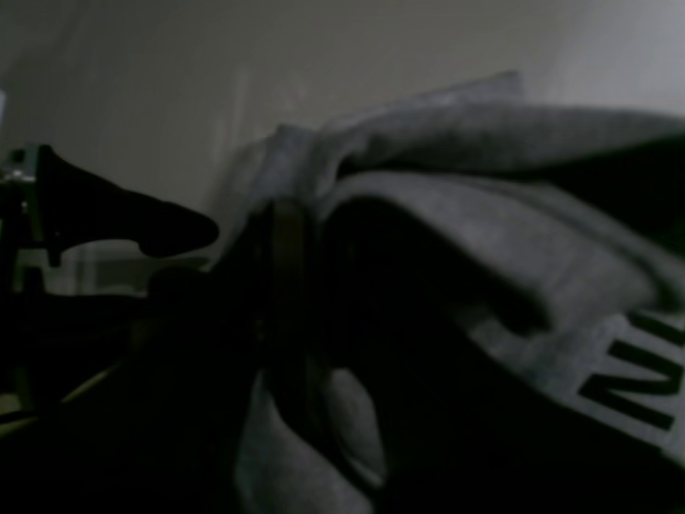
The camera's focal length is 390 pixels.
From the camera, how far is the spot at (85, 99) (m)? Use a full sentence. -> The estimated depth of the spot at (85, 99) from the camera is 0.249 metres.
How far is the spot at (230, 65) from where the picture was taken (m)? Use a full sentence. -> The photo places the spot at (230, 65) at a depth of 0.243 metres.
Is the gap between the camera and the spot at (352, 78) smaller than 0.6 metres? Return a boolean. -> true
Let me know the depth of the spot at (86, 116). Use m. Use a full sentence. -> The spot at (86, 116) has a depth from the camera of 0.247 metres.
need distance the spot at (352, 78) to the spot at (133, 95)
Use m. Use a full sentence. -> The spot at (352, 78) and the spot at (133, 95) are 0.144 metres apart.
